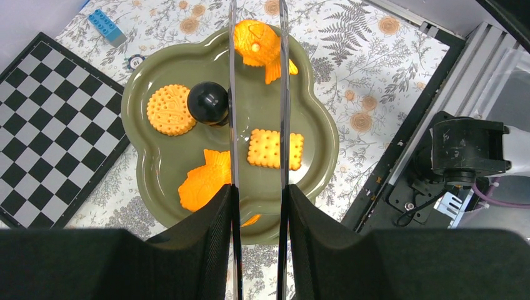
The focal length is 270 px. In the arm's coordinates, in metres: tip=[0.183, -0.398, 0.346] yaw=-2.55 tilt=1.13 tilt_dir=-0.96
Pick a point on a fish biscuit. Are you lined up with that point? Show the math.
Fish biscuit: pixel (257, 41)
Spot straight below the gripper: (267, 199)
Error right in the image ≈ -0.005 m
Error up in the image ≈ 0.102 m
Image right, in the arm's axes = (cos(yaw), sin(yaw)) = (cos(-2.55), sin(-2.55)) = (-0.830, -0.558)
Image up, in the arm's axes = (-sin(yaw), cos(yaw)) = (0.558, -0.830)
Move = error right × image right + error up × image up = -0.005 × (-0.830, -0.558) + 0.102 × (0.558, -0.830) = (0.061, -0.082) m
Goal = tip + move = (0.183, -0.398) + (0.061, -0.082) = (0.244, -0.480) m
Distance to move = √(0.061² + (-0.082)²) = 0.102 m
Lined up (within 0.02 m)? 0.102 ≥ 0.02, so no
